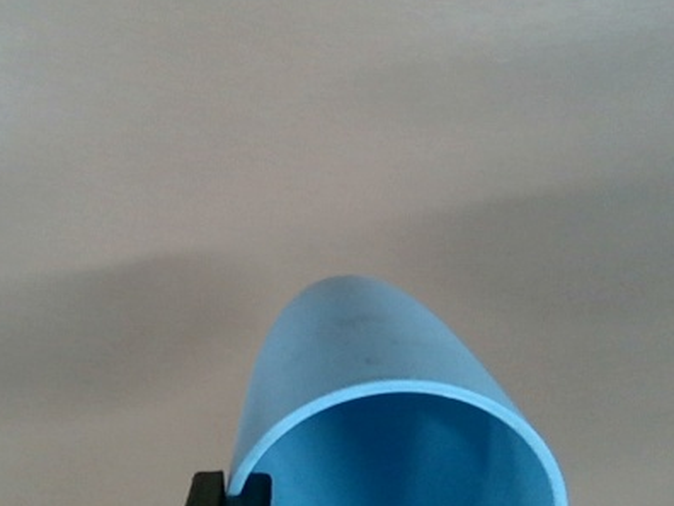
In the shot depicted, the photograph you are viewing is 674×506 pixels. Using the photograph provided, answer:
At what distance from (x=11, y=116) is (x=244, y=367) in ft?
0.600

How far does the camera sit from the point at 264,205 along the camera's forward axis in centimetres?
35.4

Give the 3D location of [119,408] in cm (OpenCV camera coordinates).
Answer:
(-12.7, 9.0, 37.0)

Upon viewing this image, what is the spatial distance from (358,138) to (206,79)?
8.4 cm

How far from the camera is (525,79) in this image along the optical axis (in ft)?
1.178

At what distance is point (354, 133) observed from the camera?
0.352m

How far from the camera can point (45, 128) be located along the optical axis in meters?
0.327

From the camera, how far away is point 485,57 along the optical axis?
0.353 m

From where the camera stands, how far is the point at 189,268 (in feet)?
1.168

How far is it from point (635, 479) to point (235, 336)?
0.900 ft

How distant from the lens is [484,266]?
0.381m

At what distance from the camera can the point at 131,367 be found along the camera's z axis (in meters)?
0.365

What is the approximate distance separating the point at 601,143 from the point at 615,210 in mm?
39

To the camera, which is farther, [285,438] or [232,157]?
[232,157]

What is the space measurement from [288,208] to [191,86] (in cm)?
8.1

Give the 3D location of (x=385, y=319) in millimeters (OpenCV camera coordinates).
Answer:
(13, 19, 185)

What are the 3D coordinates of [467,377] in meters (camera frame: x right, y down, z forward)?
(0.029, 0.029, 0.154)

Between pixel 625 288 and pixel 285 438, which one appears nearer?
pixel 285 438

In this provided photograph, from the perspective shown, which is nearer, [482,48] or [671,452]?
[482,48]

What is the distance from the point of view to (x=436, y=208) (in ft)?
1.211

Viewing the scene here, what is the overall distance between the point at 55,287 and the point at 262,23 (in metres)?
0.177

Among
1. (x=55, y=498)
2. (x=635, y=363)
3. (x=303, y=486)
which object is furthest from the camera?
(x=635, y=363)

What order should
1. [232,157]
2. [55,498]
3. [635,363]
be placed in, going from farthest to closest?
[635,363] > [55,498] > [232,157]
